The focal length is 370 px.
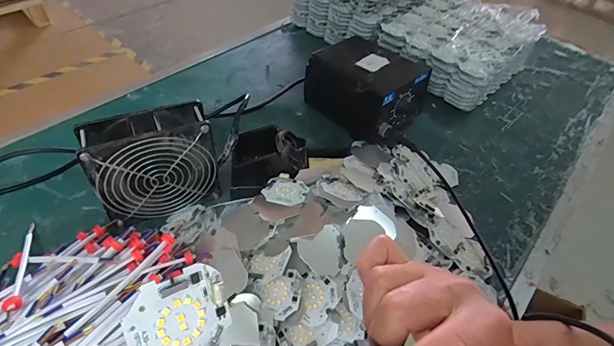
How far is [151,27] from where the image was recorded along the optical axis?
81.26 inches

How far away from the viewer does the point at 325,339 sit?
0.336 metres

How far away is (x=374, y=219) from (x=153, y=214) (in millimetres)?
240

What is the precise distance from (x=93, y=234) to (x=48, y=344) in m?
0.122

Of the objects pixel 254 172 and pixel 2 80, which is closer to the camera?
pixel 254 172

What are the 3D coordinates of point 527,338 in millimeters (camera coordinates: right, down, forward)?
(153, 115, 257)

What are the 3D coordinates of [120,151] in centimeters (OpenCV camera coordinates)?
(-17.0, -2.0, 33.7)

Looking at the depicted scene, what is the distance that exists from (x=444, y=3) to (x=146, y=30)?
1843 mm

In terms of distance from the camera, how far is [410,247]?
1.242ft

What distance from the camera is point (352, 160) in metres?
0.469

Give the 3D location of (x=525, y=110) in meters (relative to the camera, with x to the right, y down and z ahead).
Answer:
(0.363, -0.104, 0.613)

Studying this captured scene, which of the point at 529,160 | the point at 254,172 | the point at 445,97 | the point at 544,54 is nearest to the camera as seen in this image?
the point at 254,172

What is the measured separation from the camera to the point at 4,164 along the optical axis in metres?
0.450

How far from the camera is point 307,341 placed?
13.25 inches

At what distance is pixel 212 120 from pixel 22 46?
6.224 feet

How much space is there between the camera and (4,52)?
179.3 centimetres

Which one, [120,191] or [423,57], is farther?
[423,57]

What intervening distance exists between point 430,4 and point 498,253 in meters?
0.467

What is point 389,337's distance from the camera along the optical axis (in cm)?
19.2

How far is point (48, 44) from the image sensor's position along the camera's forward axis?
1843mm

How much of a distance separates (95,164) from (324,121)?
1.042ft

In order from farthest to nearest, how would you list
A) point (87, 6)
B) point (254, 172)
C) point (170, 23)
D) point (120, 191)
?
point (87, 6), point (170, 23), point (254, 172), point (120, 191)

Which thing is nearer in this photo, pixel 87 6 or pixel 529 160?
pixel 529 160
